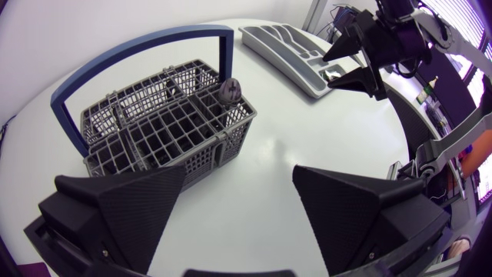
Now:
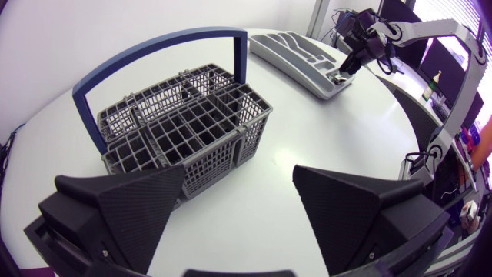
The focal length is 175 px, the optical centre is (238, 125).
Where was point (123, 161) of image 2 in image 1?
[103, 165]
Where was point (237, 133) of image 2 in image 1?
[217, 139]
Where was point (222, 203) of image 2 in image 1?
[203, 203]
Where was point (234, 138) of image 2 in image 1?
[214, 144]
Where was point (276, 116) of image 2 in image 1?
[263, 114]
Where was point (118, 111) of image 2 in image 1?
[101, 110]
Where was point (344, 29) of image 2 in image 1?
[341, 25]
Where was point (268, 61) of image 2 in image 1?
[260, 55]
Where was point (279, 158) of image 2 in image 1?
[263, 159]
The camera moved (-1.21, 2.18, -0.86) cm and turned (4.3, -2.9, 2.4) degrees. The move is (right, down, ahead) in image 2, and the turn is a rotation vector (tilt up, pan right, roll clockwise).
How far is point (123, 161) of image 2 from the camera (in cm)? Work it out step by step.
Same point in image 1: (103, 165)
Lens distortion: too large to triangulate
Depth ≈ 15.5 cm
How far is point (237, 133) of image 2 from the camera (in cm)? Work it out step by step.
Same point in image 1: (217, 139)
Lens distortion: small
Corrected for the turn = (217, 139) rotated by (-4.3, 2.9, -2.4) degrees = (227, 153)
Parallax in y = 153 - 133 = 20 px
Pixels from centre = 153 - 125 = 28 px
Depth = (focal length × move down - pixels from centre × move ahead) / parallax = (175 × 2.18 - 28 × (-0.86)) / 20 = (381.5 - (-24.08)) / 20 = 405.58 / 20 = 20.3 cm
